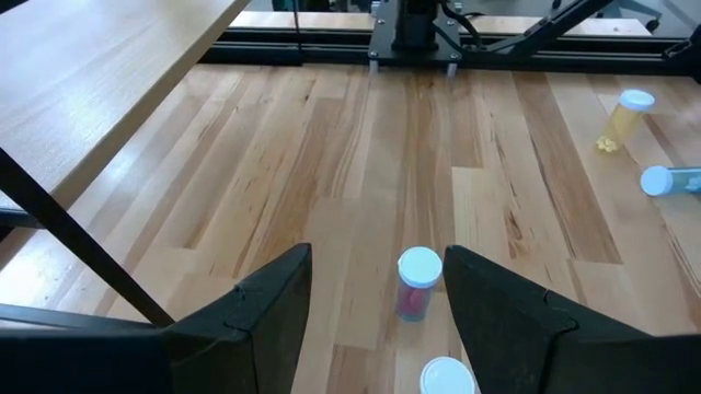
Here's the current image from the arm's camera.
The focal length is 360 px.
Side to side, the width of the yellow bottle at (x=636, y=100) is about 1.1 inches.
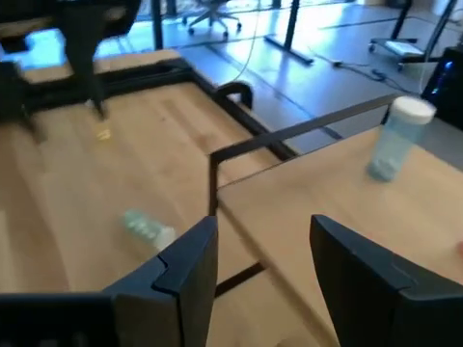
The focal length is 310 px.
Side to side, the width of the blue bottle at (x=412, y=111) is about 0.9 inches.
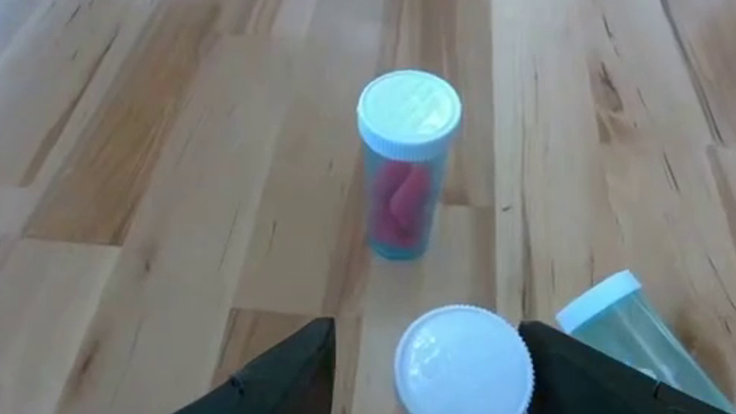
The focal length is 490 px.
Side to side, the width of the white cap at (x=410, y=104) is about 1.0 inches.
